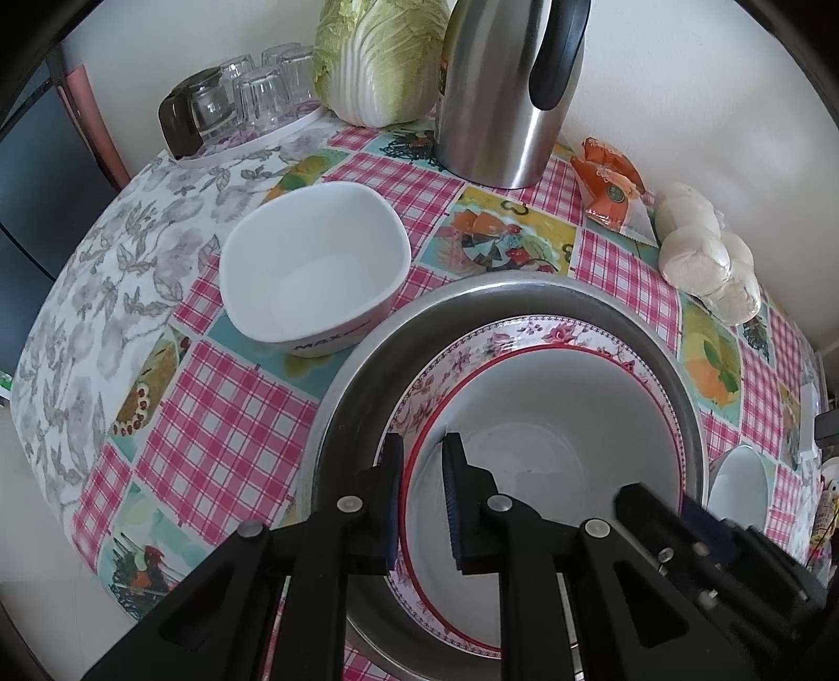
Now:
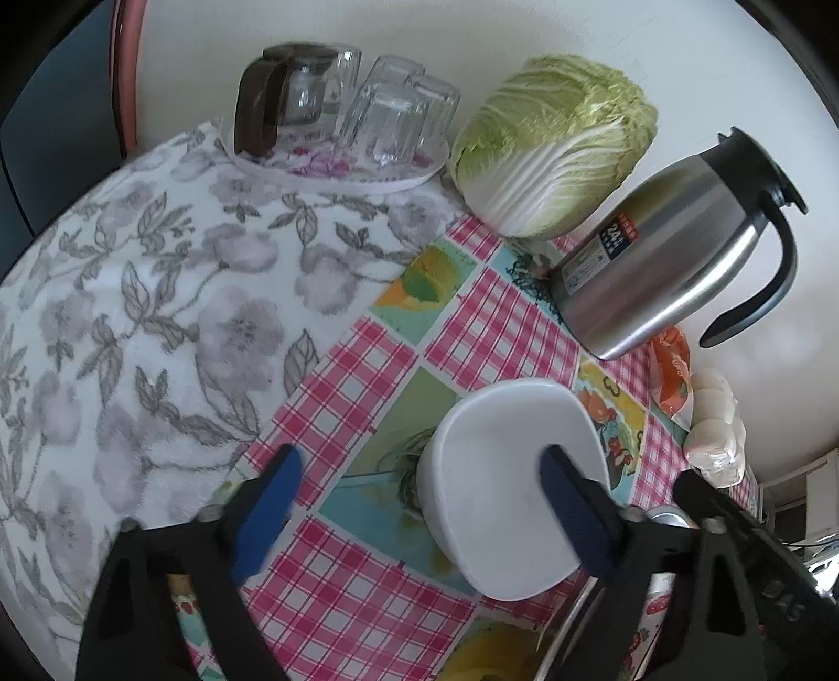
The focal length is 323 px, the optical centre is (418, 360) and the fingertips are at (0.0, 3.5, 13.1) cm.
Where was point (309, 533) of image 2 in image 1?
[200, 352]
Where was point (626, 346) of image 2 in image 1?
[524, 169]
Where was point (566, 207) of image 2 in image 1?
[396, 79]
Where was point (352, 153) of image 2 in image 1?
[259, 125]
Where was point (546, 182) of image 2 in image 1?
[363, 71]
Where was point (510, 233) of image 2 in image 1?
[376, 123]
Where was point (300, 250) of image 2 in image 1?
[217, 194]
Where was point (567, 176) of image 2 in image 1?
[374, 57]
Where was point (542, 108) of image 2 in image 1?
[329, 27]
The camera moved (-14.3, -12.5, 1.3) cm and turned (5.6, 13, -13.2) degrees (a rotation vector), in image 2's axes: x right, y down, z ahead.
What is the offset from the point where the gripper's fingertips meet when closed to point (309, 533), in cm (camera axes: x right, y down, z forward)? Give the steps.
Same point in image 1: (200, 352)
Lens distortion: too large to triangulate
Depth: about 15.0 cm
Right of the camera: about -5.9 cm
Down from the camera: about 9.4 cm
Offset = (right, down, depth) - fingertips = (-5.9, 9.4, 15.0) - (0.0, 3.5, 13.1) = (-5.9, 5.9, 1.9) cm
Between the fingers? no
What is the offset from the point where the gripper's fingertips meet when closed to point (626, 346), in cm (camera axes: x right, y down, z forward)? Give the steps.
Same point in image 1: (524, 169)
Lens distortion: too large to triangulate
Depth: about 27.4 cm
Right of the camera: about 20.8 cm
Down from the camera: about -1.4 cm
Offset = (right, down, depth) - fingertips = (20.8, -1.4, 27.4) - (0.0, 3.5, 13.1) = (20.8, -4.9, 14.3) cm
Between the fingers? no
